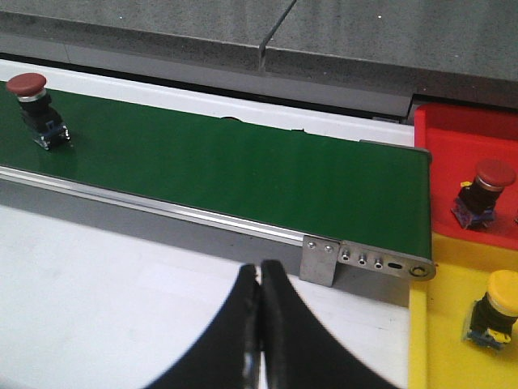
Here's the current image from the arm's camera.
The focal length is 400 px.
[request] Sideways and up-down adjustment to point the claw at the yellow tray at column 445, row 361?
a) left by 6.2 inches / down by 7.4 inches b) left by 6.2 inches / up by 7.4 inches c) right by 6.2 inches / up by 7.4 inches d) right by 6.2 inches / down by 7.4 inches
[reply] d)
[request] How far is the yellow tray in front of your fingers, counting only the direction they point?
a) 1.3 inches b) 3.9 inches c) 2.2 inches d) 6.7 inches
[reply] d)
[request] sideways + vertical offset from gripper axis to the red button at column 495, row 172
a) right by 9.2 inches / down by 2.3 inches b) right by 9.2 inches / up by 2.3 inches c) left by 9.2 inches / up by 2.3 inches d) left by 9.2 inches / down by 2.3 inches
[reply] a)
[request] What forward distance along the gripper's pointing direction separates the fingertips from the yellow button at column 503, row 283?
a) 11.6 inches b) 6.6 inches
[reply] b)
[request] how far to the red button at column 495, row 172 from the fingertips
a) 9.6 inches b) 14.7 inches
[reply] b)
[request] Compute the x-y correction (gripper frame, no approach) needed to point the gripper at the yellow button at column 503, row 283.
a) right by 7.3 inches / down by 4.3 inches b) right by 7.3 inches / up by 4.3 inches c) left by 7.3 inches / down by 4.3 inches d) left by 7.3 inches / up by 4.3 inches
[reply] a)
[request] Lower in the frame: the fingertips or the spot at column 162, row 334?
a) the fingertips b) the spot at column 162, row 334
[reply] b)
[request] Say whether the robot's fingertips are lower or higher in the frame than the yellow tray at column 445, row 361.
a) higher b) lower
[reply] a)
